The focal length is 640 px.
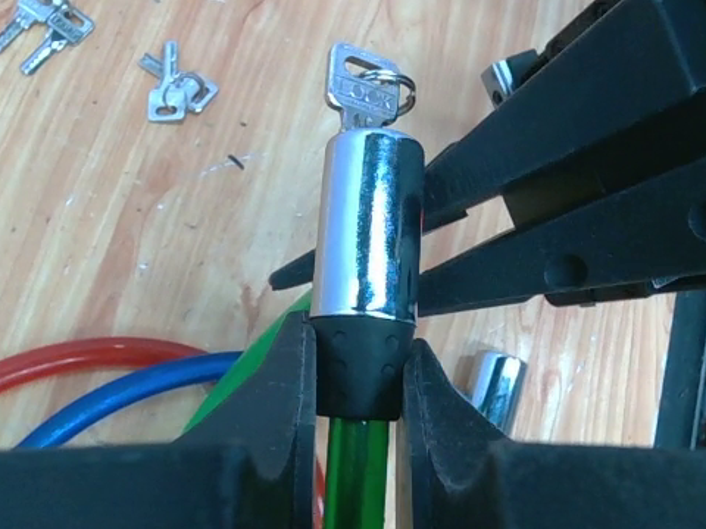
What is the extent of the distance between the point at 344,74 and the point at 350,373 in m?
0.066

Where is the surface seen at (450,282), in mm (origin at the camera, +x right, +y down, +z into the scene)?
(23, 4, 151)

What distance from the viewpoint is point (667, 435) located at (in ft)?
0.998

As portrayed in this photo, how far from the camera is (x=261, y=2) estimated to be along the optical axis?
0.329 m

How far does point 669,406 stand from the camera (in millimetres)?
308

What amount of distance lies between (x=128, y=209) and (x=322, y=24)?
0.137m

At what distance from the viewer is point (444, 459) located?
75 millimetres

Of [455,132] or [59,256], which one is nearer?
[59,256]

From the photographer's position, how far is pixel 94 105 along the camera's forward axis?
306mm

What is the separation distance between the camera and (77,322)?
11.09 inches

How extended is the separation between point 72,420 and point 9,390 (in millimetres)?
44

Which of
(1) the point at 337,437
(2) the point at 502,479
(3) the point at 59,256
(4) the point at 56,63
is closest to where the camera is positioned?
(2) the point at 502,479

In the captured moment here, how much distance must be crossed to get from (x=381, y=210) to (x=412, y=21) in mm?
245

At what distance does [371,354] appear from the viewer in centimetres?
11.9

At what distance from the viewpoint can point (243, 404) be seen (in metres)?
0.098

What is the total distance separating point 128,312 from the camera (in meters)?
0.285

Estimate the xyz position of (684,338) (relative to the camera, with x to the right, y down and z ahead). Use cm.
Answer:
(16.9, 3.8, 31.7)

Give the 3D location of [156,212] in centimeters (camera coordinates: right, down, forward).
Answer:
(-9.1, -2.4, 29.7)

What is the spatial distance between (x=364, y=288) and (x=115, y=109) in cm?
23.2

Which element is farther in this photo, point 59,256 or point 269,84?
point 269,84

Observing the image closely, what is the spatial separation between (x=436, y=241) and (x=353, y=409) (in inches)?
7.78

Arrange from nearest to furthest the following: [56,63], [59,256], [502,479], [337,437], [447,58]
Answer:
1. [502,479]
2. [337,437]
3. [59,256]
4. [56,63]
5. [447,58]

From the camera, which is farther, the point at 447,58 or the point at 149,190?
the point at 447,58
